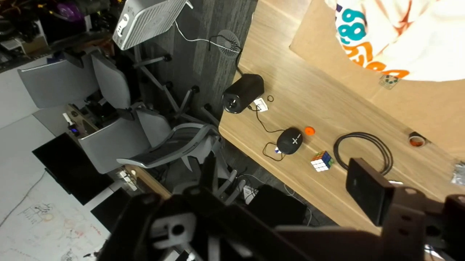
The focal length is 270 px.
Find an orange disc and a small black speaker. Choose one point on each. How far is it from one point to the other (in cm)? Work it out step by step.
Orange disc: pixel (309, 129), depth ≈ 111.3 cm
Small black speaker: pixel (246, 90), depth ≈ 106.2 cm
Gap in the image plane ≈ 31.0 cm
Depth gap = 111.3 - 106.2 = 5.1 cm
Straight-line distance = √(gap in the image plane² + depth gap²) = √(31.0² + 5.1²) = 31.4 cm
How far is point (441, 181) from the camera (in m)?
0.908
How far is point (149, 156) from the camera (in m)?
1.876
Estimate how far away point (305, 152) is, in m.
1.208
